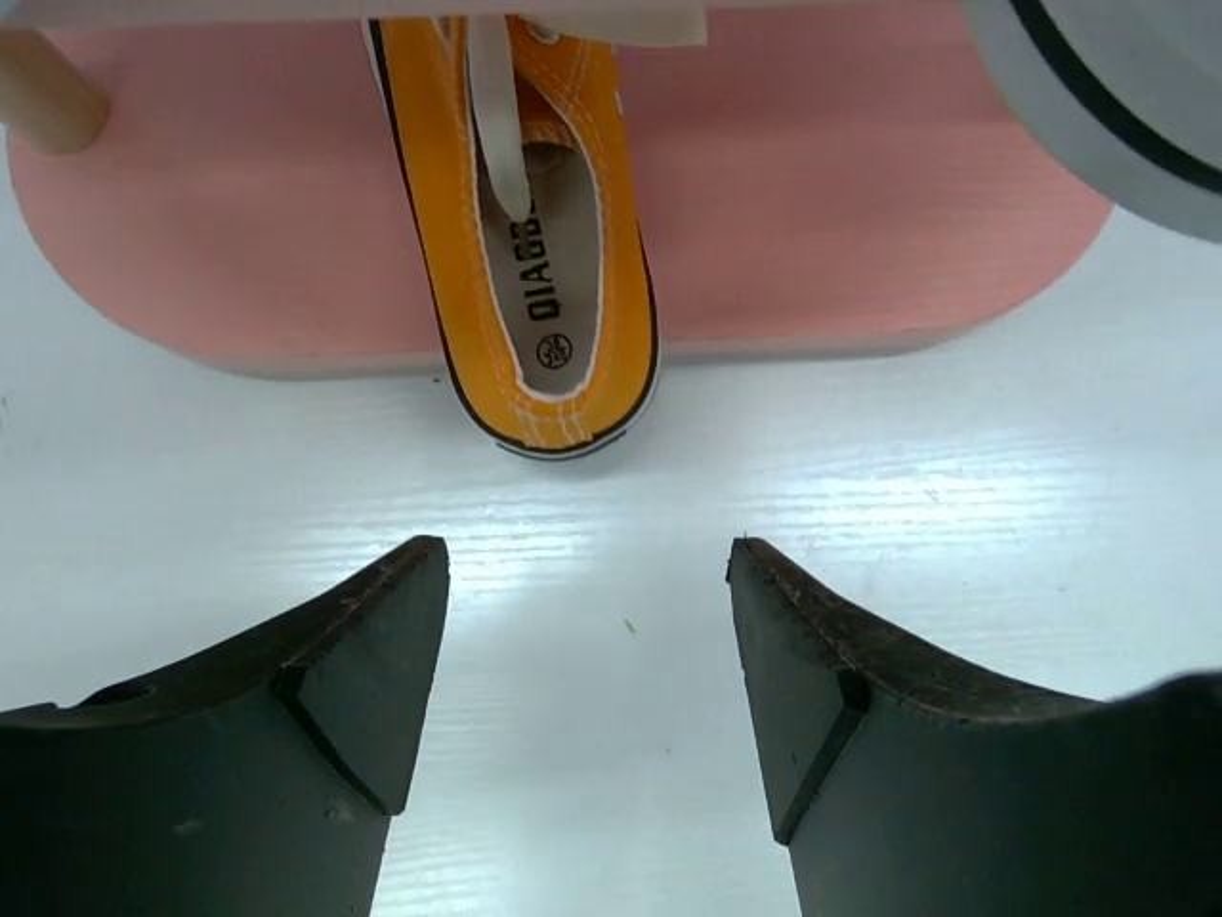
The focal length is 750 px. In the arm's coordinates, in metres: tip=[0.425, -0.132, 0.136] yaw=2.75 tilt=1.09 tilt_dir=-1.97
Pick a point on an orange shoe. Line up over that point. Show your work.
Orange shoe: at (503, 106)
Spot straight below the gripper: (593, 581)
Gap right in the picture ≈ -0.022 m
Gap up in the picture ≈ 0.110 m
Picture right, in the arm's axes = (cos(yaw), sin(yaw)) = (cos(2.75), sin(2.75)) = (-0.924, 0.382)
Picture up, in the arm's axes = (-sin(yaw), cos(yaw)) = (-0.382, -0.924)
Move = gap right · picture right + gap up · picture up = -0.022 · (-0.924, 0.382) + 0.110 · (-0.382, -0.924) = (-0.022, -0.110) m
Target = tip + move = (0.425, -0.132) + (-0.022, -0.110) = (0.403, -0.242) m
Distance to move = √((-0.022)² + (-0.110)²) = 0.112 m
Lined up to begin with (within 0.02 m)? 0.112 ≥ 0.02, so no
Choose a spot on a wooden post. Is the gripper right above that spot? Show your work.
Wooden post: at (52, 106)
Spot straight below the gripper: (593, 581)
Gap right in the picture ≈ -0.172 m
Gap up in the picture ≈ 0.147 m
Picture right, in the arm's axes = (cos(yaw), sin(yaw)) = (cos(2.75), sin(2.75)) = (-0.924, 0.382)
Picture up, in the arm's axes = (-sin(yaw), cos(yaw)) = (-0.382, -0.924)
Move = gap right · picture right + gap up · picture up = -0.172 · (-0.924, 0.382) + 0.147 · (-0.382, -0.924) = (0.103, -0.202) m
Target = tip + move = (0.425, -0.132) + (0.103, -0.202) = (0.528, -0.334) m
Distance to move = √(0.103² + (-0.202)²) = 0.227 m
Lined up (within 0.02 m)? 0.227 ≥ 0.02, so no
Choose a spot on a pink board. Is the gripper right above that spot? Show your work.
Pink board: at (846, 191)
Spot straight below the gripper: (593, 581)
Gap right in the picture ≈ 0.088 m
Gap up in the picture ≈ 0.132 m
Picture right, in the arm's axes = (cos(yaw), sin(yaw)) = (cos(2.75), sin(2.75)) = (-0.924, 0.382)
Picture up, in the arm's axes = (-sin(yaw), cos(yaw)) = (-0.382, -0.924)
Move = gap right · picture right + gap up · picture up = 0.088 · (-0.924, 0.382) + 0.132 · (-0.382, -0.924) = (-0.132, -0.088) m
Target = tip + move = (0.425, -0.132) + (-0.132, -0.088) = (0.293, -0.220) m
Distance to move = √((-0.132)² + (-0.088)²) = 0.159 m
Lined up (within 0.02 m)? 0.159 ≥ 0.02, so no
